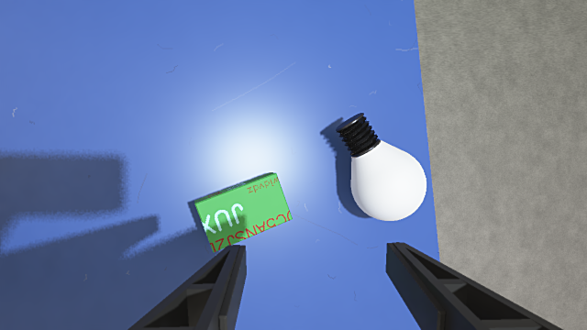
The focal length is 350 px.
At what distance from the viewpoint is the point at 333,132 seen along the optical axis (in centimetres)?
29.6

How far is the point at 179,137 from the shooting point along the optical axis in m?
0.260

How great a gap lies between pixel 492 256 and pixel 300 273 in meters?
1.230

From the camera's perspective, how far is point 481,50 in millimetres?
1255

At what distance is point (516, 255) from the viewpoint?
1292 millimetres

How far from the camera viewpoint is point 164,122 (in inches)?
10.13

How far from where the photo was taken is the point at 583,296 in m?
1.387

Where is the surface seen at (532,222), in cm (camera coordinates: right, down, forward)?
(90.3, 21.7, 131.5)

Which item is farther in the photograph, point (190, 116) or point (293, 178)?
point (293, 178)

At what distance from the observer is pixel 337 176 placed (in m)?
0.296

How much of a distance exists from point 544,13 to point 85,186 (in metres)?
1.676

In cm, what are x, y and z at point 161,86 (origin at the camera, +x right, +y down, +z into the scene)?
(-9.7, -5.8, 25.7)

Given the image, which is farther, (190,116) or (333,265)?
(333,265)

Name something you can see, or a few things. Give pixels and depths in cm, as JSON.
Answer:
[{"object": "box", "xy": [243, 211], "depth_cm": 24.8}, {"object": "bulb", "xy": [382, 173], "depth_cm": 25.2}]

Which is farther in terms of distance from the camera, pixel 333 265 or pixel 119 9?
pixel 333 265

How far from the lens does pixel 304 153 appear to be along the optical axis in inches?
11.34

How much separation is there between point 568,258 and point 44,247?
5.611 feet

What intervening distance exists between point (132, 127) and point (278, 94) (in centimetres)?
11.3
